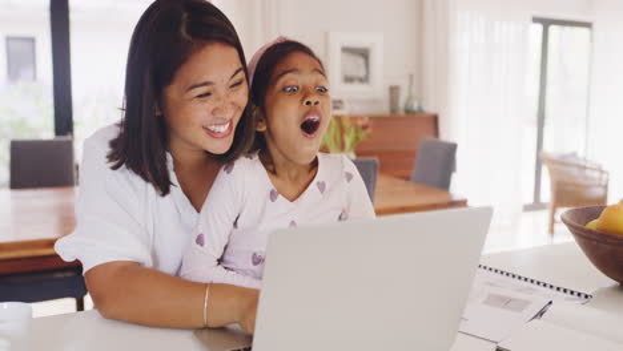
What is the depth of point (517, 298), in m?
1.047
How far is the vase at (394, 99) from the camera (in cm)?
520.3
